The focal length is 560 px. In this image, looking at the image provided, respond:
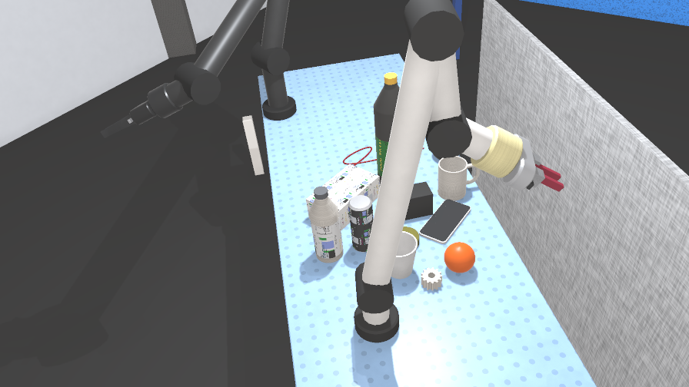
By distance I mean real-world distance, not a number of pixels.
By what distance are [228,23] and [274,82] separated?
0.312 metres

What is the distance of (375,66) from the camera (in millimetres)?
2015

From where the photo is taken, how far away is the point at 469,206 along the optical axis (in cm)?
137.8

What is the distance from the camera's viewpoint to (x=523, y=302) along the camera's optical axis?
1151 millimetres

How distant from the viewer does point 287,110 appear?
5.810 feet

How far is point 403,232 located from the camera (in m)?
1.224

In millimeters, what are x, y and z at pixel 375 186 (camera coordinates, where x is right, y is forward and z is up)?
(78, 1418, 18)

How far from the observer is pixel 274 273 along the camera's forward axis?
2.314 metres

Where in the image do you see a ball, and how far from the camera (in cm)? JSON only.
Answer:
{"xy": [459, 257], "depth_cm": 118.4}

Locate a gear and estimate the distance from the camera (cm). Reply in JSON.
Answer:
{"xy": [431, 279], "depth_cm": 118.9}

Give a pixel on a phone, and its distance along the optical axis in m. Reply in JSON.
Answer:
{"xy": [444, 221], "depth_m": 1.345}

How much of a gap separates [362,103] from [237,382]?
1039 mm

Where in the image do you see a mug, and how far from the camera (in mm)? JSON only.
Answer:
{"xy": [454, 180], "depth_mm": 1372}

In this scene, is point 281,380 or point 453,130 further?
point 281,380

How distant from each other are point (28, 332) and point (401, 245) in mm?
1699

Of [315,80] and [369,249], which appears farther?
[315,80]

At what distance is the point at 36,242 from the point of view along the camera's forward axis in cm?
259.7

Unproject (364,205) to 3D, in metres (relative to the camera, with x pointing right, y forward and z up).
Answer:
(0.043, 1.223, -0.026)

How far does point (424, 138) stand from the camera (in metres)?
0.840

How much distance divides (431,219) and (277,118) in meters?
0.665
